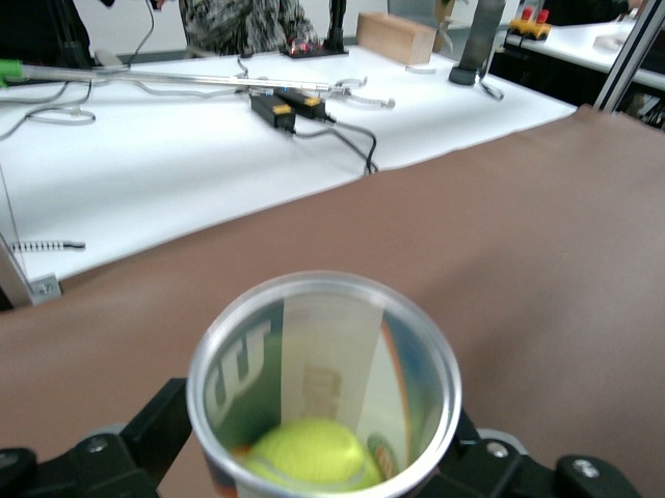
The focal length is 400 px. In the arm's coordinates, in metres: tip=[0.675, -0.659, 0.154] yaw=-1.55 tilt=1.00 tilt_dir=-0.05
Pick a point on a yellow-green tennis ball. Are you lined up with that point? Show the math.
Yellow-green tennis ball: at (312, 459)
Where the gripper would land if it went straight down: (310, 405)
Gap right in the image ~ 0.002 m
Gap up in the image ~ -0.022 m
Image right, in the arm's axes = (cos(yaw), sin(yaw)) = (cos(-1.55), sin(-1.55)) = (0.021, -1.000)
Image up, in the arm's axes = (-sin(yaw), cos(yaw)) = (1.000, 0.021)
Move = gap right * image right + gap up * image up = 0.002 * (0.021, -1.000) + (-0.022) * (1.000, 0.021) = (-0.022, -0.002) m
Target = tip + move = (0.675, -0.659) + (-0.022, -0.002) = (0.653, -0.661) m
Length of the move = sqrt((-0.022)**2 + (-0.002)**2) = 0.022 m
Lined up (within 0.02 m)? 0.022 >= 0.02, so no
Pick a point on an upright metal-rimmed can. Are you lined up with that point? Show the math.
Upright metal-rimmed can: at (323, 342)
Where the gripper would land if it went straight down: (310, 405)
Gap right in the image ~ 0.003 m
Gap up in the image ~ 0.008 m
Image right, in the arm's axes = (cos(yaw), sin(yaw)) = (cos(-1.55), sin(-1.55)) = (0.021, -1.000)
Image up, in the arm's axes = (-sin(yaw), cos(yaw)) = (1.000, 0.021)
Move = gap right * image right + gap up * image up = 0.003 * (0.021, -1.000) + 0.008 * (1.000, 0.021) = (0.008, -0.003) m
Target = tip + move = (0.675, -0.659) + (0.008, -0.003) = (0.683, -0.662) m
Length of the move = sqrt(0.008**2 + (-0.003)**2) = 0.009 m
Lined up (within 0.02 m)? 0.009 < 0.02, so yes
